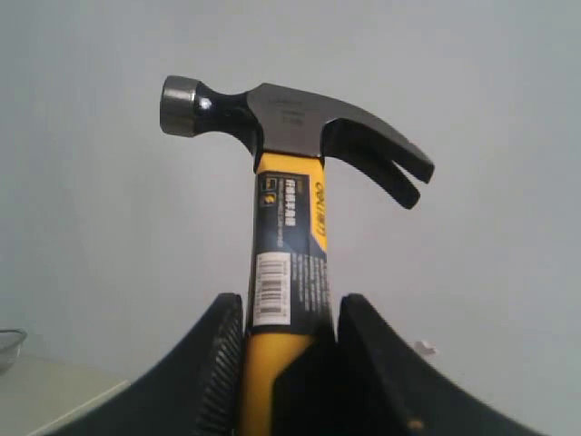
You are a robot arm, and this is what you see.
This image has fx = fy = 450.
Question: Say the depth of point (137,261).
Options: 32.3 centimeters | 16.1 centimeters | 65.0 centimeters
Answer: 65.0 centimeters

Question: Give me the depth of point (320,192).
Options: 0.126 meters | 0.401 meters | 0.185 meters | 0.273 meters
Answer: 0.126 meters

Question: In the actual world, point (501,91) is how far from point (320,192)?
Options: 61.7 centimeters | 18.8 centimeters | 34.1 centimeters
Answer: 34.1 centimeters

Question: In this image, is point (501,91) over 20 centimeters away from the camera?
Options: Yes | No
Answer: Yes

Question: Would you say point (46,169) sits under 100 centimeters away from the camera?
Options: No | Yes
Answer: Yes

